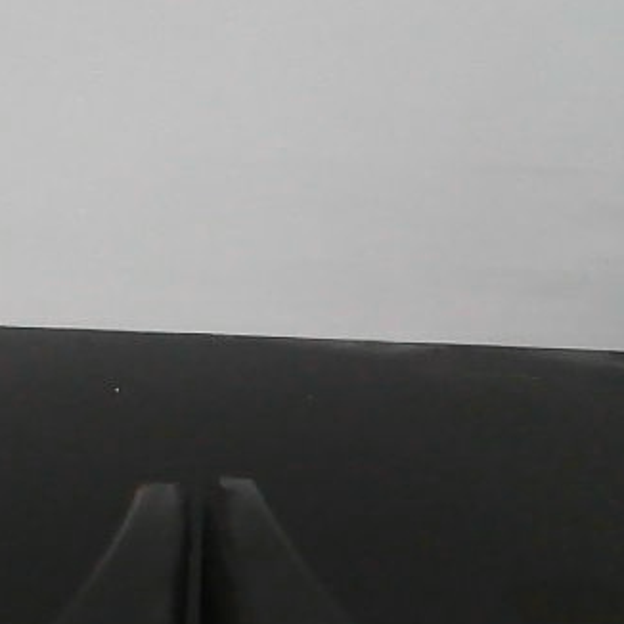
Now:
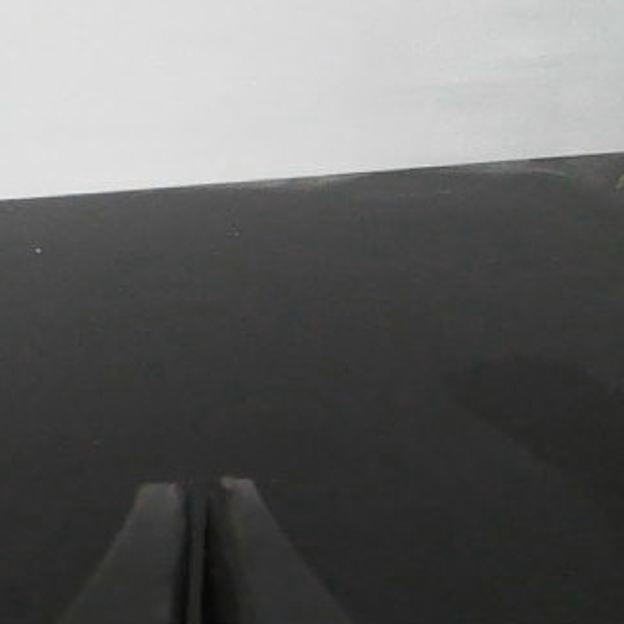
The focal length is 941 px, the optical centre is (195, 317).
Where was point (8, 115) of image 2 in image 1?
[104, 252]
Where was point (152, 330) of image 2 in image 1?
[221, 493]
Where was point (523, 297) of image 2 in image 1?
[594, 508]
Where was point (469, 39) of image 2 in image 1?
[558, 230]
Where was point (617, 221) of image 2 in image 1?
out of view
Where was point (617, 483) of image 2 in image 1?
out of view
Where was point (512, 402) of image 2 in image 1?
out of view
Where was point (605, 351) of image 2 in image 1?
out of view
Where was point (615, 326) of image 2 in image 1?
out of view
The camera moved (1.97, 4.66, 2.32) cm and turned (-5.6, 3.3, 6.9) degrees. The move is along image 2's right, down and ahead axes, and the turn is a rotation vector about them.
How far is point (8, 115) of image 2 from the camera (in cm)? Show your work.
Same point in image 1: (104, 252)
Lens distortion: small
With the camera's turn undone = (104, 252) rotated by (5.6, -3.3, -6.9) degrees = (35, 173)
Parallax in y = 173 - 115 = 58 px
Pixels from centre = 173 - 317 = -144 px
Depth = (focal length × move down - pixels from centre × move ahead) / parallax = (941 × 4.66 - (-144) × 2.32) / 58 = (4385.06 - (-334.08)) / 58 = 4719.14 / 58 = 81.4 cm
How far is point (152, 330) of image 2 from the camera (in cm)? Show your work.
Same point in image 1: (221, 493)
Lens distortion: small
With the camera's turn undone = (221, 493) rotated by (5.6, -3.3, -6.9) degrees = (182, 398)
Parallax in y = 398 - 330 = 68 px
Pixels from centre = 398 - 317 = 81 px
Depth = (focal length × move down - pixels from centre × move ahead) / parallax = (941 × 4.66 - 81 × 2.32) / 68 = (4385.06 - 187.92) / 68 = 4197.14 / 68 = 61.7 cm
